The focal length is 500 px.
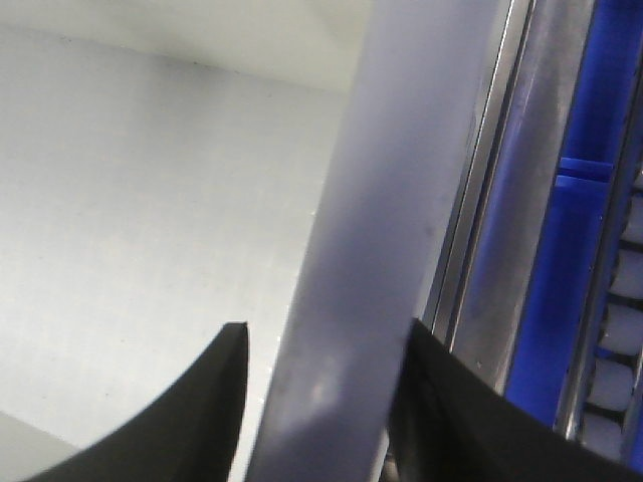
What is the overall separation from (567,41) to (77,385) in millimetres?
374

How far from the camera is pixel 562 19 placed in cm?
31.8

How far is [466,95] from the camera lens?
0.082m

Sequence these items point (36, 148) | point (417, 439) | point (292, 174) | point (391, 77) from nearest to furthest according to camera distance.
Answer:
point (391, 77) → point (417, 439) → point (292, 174) → point (36, 148)

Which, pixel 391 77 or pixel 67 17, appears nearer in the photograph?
pixel 391 77

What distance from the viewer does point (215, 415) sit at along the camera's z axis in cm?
8.7

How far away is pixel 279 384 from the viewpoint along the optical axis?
83 millimetres

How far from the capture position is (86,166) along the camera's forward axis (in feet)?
1.062

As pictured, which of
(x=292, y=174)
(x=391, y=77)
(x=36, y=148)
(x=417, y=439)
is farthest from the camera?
(x=36, y=148)

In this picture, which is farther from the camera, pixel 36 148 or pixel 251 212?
pixel 36 148

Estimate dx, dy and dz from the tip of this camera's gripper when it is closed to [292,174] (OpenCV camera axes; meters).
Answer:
(-0.016, -0.059, 0.164)

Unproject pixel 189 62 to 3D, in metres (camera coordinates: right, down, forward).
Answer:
(-0.082, -0.101, 0.312)

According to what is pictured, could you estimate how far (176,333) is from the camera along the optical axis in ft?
0.989

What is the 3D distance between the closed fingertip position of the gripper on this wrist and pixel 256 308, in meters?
0.169

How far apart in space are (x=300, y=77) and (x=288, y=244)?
93mm

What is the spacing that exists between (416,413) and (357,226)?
0.146 ft

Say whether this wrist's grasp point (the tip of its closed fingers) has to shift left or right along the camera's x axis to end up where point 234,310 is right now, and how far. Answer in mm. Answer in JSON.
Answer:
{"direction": "left", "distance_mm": 50}

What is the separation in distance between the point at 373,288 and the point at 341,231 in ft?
0.036

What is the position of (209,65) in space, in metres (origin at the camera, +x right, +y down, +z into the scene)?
(-0.069, -0.098, 0.309)

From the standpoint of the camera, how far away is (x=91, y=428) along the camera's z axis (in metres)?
0.304

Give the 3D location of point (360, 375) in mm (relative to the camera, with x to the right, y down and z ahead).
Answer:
(7, 26, 85)

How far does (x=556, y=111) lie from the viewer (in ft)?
1.016

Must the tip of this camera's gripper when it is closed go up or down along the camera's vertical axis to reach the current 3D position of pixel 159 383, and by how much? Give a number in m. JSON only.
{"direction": "down", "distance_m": 0.065}

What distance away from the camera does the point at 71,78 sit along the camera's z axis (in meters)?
0.331

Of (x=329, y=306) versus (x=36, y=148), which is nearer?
(x=329, y=306)

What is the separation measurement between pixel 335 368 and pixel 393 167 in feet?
0.114

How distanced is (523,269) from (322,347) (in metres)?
0.248
